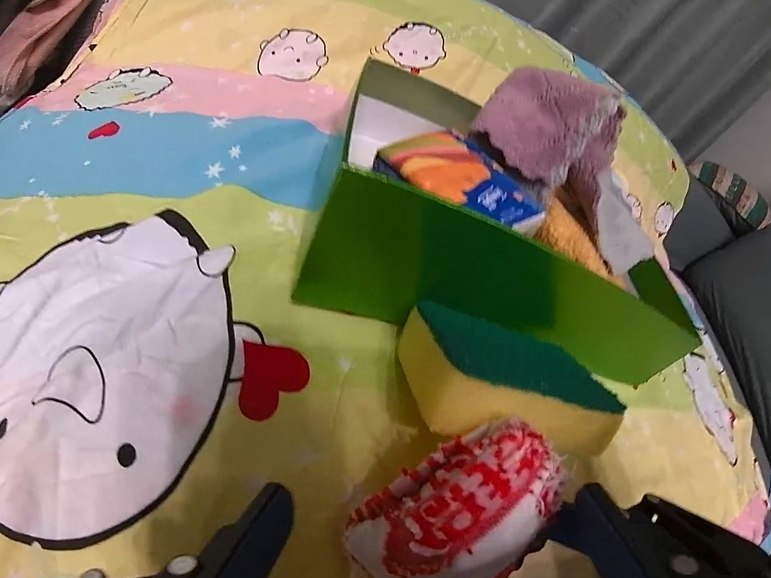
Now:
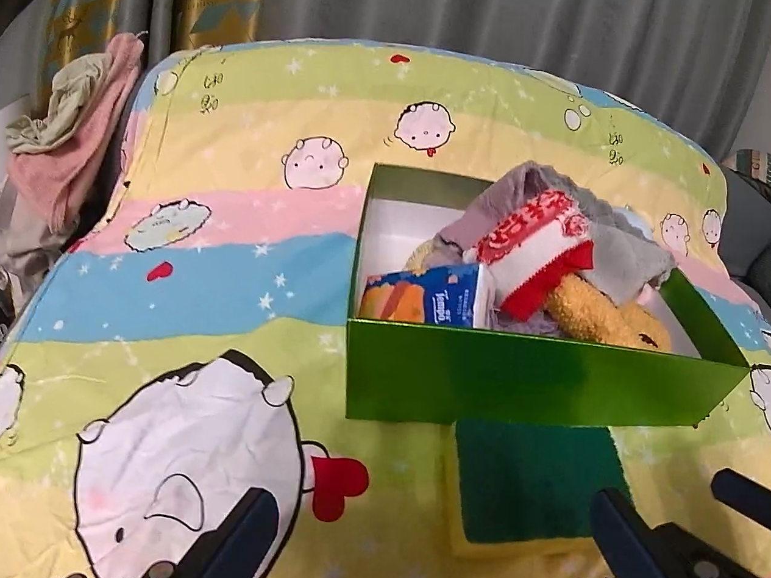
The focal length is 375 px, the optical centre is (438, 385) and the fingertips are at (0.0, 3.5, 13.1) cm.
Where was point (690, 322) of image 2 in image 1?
[647, 288]
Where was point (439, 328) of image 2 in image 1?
[433, 200]
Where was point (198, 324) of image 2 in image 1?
[134, 183]
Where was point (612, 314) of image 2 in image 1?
[594, 255]
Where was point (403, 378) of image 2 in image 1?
[371, 257]
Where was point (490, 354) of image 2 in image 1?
[468, 249]
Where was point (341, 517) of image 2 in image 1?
[273, 416]
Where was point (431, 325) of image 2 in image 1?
[427, 196]
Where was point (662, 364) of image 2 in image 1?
[628, 309]
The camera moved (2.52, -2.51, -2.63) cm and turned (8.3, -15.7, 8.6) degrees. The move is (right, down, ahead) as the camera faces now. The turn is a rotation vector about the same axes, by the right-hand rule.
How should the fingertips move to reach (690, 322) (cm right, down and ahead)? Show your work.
Match in image 1: (647, 288)
Lens distortion: too large to triangulate
Depth ≈ 26.4 cm
Right of the camera ≈ 21.5 cm
Down from the camera ≈ -5.4 cm
From the fingertips = (right, down, depth) - fingertips = (21.5, -5.4, 26.4) - (0.0, 3.5, 13.1) = (21.5, -8.9, 13.3) cm
If I closed now, would that point be between the fingertips? no
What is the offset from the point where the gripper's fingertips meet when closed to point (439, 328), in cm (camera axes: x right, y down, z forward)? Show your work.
Match in image 1: (433, 200)
Lens distortion: large, but it has little effect on this depth
Without the rotation = (433, 200) rotated by (-8.3, 15.7, -8.6) degrees = (512, 255)
Parallax in x = 512 - 439 = 73 px
Pixels from centre = 512 - 438 = 74 px
Depth = (focal length · move right - pixels from centre · move ahead) / parallax = (375 · 2.52 - 74 · (-2.63)) / 73 = (945 - (-194.62)) / 73 = 1139.62 / 73 = 15.6 cm
Right of the camera = (x - centre x) · depth / focal length = (439 - 438) · 15.6 / 375 = 0.0 cm
Down from the camera = (y - centre y) · depth / focal length = (328 - 385) · 15.6 / 375 = -2.4 cm
From the fingertips = (right, down, depth) - fingertips = (0.0, -2.4, 15.6) - (0.0, 3.5, 13.1) = (0.0, -5.9, 2.5) cm
If I closed now, would that point be between the fingertips? no
